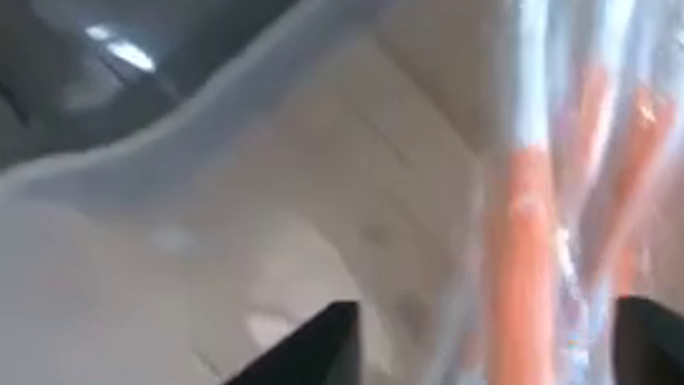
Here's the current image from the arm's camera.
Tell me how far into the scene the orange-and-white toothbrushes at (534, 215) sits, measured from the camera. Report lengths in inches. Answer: about 5.3 inches
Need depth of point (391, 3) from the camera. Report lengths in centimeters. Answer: about 21.9 centimeters
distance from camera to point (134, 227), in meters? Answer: about 0.222 meters
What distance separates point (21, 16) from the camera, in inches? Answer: about 9.4 inches
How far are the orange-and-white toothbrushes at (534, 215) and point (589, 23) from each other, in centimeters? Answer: about 4.1 centimeters
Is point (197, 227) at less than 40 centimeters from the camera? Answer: yes
